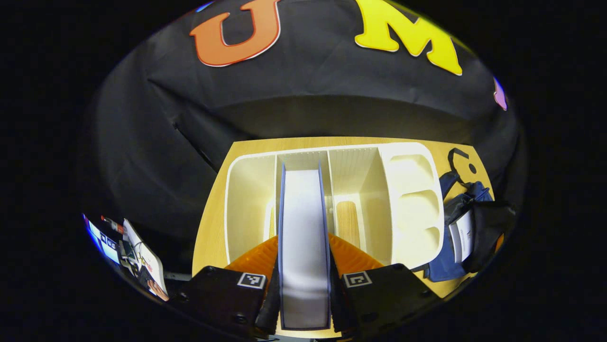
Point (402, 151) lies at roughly 7.9 inches from the camera.
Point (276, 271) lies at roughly 3.1 inches from the camera.
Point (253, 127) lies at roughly 18.8 inches from the camera.
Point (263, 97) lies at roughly 14.3 inches from the camera.
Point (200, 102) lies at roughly 14.2 inches from the camera.
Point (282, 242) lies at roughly 4.6 inches from the camera.
